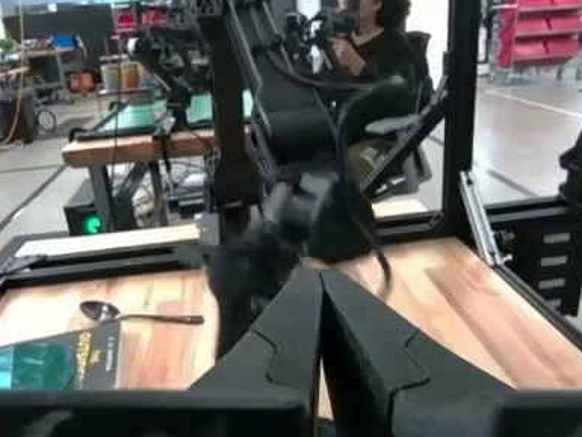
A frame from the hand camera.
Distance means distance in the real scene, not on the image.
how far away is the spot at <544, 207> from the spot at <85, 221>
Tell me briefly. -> Best guess: 72 inches.
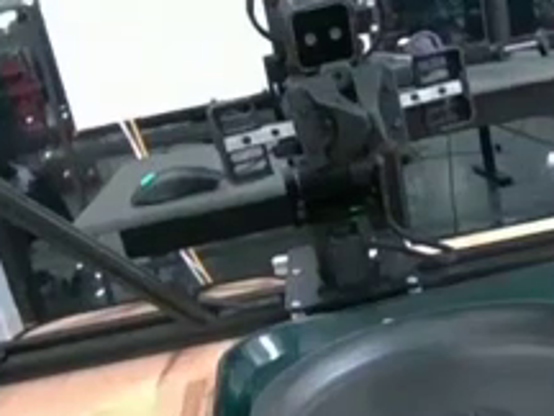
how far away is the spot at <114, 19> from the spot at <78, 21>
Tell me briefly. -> Best guess: 5 inches.
